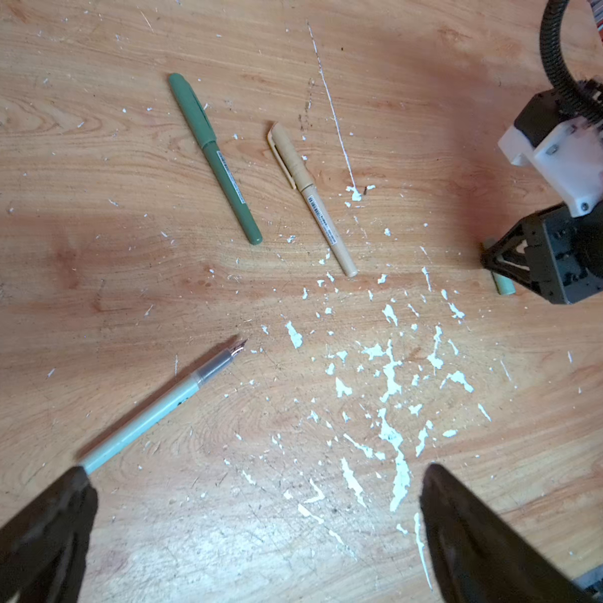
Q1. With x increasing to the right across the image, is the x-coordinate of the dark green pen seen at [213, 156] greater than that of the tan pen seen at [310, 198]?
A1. no

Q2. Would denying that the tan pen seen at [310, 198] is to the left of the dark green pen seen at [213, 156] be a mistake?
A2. no

